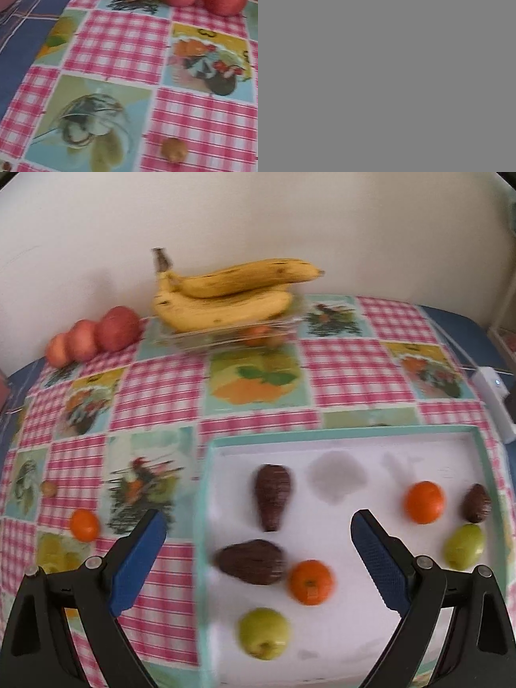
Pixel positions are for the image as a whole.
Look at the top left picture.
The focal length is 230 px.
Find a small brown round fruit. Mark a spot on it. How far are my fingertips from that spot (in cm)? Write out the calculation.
Where the fingertips would meet: pixel (110, 166), depth ≈ 13.1 cm
Small brown round fruit: pixel (174, 150), depth ≈ 20.4 cm
Forward = object depth - fingertip depth = 20.4 - 13.1 = 7.3 cm
Right of the fingertips ≈ 5.9 cm
Down from the fingertips ≈ 0.6 cm
Straight-line distance = √(forward² + right² + down²) = √(7.3² + 5.9² + 0.6²) = 9.4 cm
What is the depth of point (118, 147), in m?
0.231
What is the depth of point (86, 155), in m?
0.229
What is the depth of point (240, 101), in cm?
23.9
